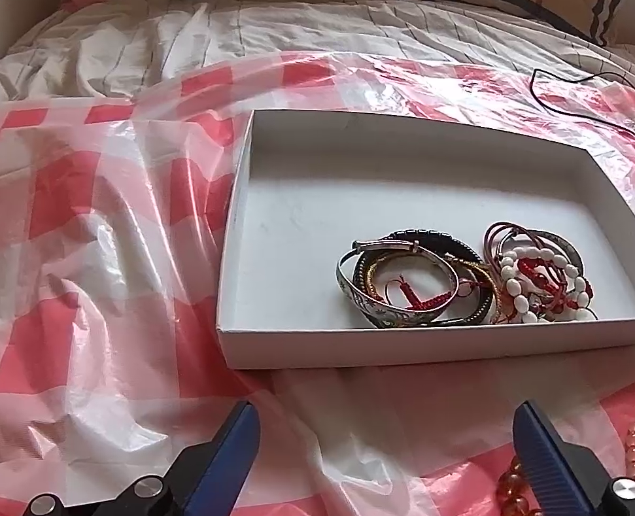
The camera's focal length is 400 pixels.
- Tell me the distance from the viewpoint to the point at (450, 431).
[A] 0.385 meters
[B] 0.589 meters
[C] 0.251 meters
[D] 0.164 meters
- D
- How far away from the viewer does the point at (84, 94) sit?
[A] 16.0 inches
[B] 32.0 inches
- A
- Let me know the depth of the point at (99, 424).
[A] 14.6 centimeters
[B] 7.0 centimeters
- A
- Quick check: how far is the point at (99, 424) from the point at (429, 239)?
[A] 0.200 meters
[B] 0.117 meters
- A
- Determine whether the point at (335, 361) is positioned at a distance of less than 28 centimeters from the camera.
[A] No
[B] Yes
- B
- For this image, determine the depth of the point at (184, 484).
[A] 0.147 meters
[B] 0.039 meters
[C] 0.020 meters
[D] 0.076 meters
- D
